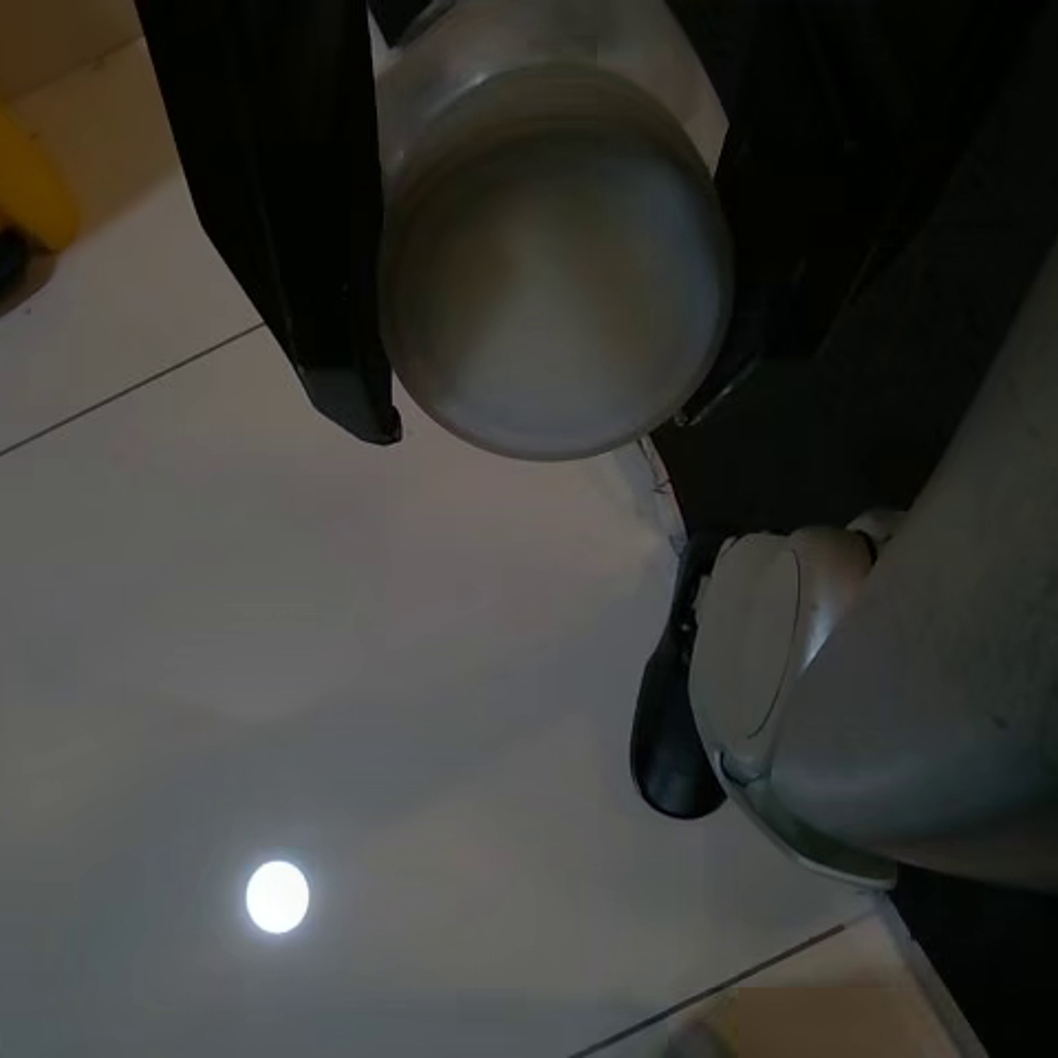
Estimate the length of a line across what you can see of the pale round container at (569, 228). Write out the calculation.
True size ≈ 3.3 cm
Opposite edges: (385, 232), (726, 226)
Apparent size = sqrt((726 - 385)^2 + (232 - 226)^2) = 341 px
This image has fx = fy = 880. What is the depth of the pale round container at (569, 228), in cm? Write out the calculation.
Distance = focal length * true size / apparent size = 880 * 3.3 / 341 = 8.5 cm
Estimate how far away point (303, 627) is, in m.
0.62
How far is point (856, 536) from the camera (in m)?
0.27
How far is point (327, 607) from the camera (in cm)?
61.9
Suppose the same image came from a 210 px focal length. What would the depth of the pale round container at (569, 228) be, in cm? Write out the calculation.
Distance = focal length * true size / apparent size = 210 * 3.3 / 341 = 2.0 cm
